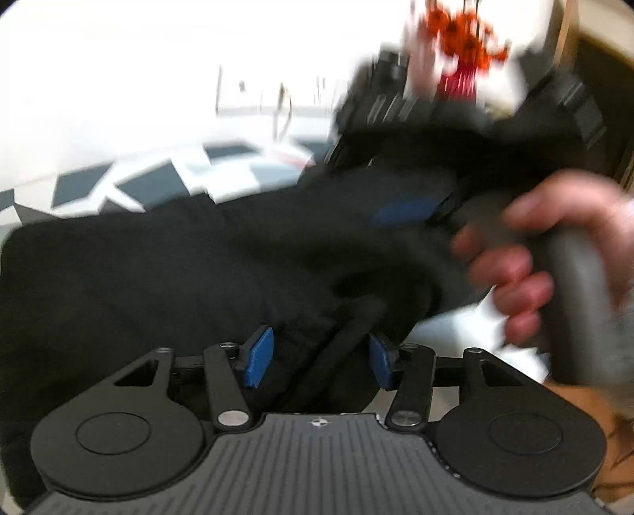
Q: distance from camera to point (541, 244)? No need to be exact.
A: 10 cm
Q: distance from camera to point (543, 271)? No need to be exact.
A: 10 cm
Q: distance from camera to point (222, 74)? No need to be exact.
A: 40 cm
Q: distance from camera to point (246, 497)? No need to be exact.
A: 4 cm
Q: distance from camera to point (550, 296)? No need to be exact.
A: 10 cm
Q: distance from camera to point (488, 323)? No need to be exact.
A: 28 cm
